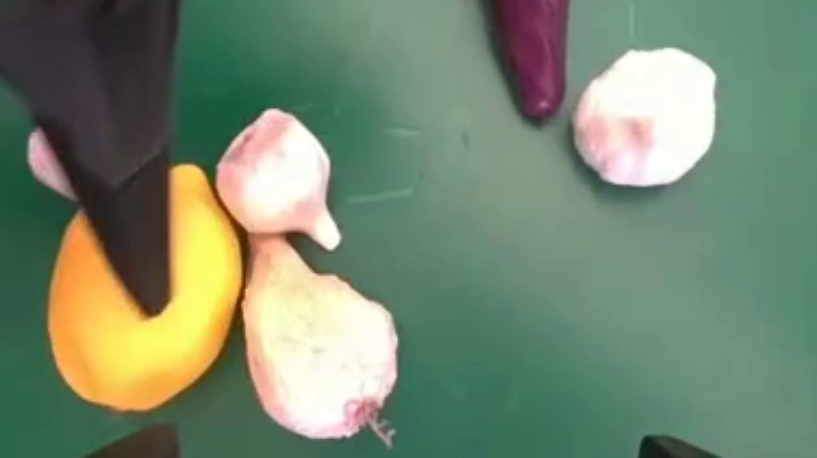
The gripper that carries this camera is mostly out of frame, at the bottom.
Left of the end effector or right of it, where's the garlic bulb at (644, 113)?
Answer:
Right
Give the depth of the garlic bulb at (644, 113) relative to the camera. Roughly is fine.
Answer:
7 inches
